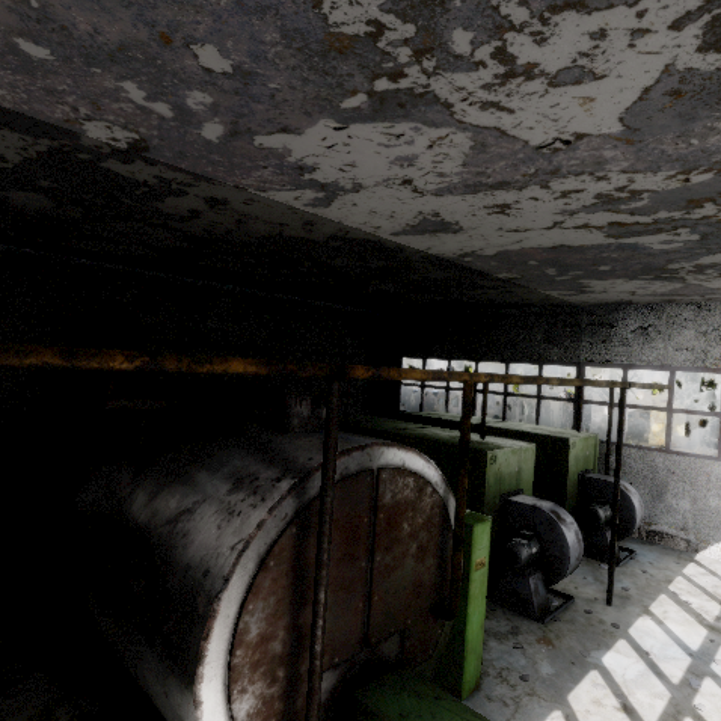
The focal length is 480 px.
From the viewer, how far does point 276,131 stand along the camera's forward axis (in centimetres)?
511

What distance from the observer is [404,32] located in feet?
11.1

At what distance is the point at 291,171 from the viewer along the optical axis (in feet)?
20.1

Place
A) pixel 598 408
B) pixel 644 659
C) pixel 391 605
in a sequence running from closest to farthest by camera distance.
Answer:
pixel 391 605 → pixel 644 659 → pixel 598 408

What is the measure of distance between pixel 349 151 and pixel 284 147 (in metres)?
0.72

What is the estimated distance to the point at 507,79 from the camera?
3747 mm

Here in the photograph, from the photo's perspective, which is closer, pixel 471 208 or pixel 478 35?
pixel 478 35

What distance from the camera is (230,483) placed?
5.02 m

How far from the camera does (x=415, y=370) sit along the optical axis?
4.97 metres

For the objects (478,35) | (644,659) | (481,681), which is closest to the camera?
(478,35)

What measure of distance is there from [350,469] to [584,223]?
5.13 meters

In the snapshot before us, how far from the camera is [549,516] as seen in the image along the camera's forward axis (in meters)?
9.16

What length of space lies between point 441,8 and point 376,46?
609 mm

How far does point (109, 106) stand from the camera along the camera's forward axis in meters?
4.97

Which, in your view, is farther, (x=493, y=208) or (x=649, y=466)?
(x=649, y=466)

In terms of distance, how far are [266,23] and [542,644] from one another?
9253 millimetres

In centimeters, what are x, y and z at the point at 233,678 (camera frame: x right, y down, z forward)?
(-104, 265, 414)

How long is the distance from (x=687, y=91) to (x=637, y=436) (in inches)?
1409

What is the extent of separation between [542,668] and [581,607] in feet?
8.32

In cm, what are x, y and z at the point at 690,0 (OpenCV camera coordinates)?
(200, -218, 276)

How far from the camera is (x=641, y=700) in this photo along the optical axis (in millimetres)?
6528

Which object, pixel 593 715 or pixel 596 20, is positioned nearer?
pixel 596 20

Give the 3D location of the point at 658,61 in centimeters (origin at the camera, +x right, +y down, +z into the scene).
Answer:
(216, -217, 331)
